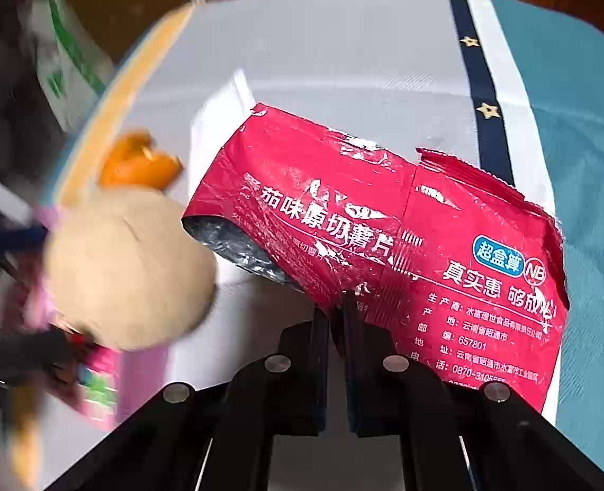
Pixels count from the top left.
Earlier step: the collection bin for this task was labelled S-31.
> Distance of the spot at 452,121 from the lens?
~18.1 centimeters
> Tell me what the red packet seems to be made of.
It seems to be made of thin plastic film with a silvery, foil-like lining.
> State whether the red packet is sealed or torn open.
Torn open
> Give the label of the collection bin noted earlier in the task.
The collection bin was labelled S-31.
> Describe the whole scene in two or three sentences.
A black gripper reaches in from the bottom of the view towards a crumpled red packet with white Chinese text. To the left are a blurry round tan object, an orange piece that looks like peel, and a pink item, with another dark device at the left edge. They are on a surface covered in grey, with yellow, navy and white stripes and teal areas at the sides.
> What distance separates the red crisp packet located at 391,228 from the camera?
~13.4 centimeters
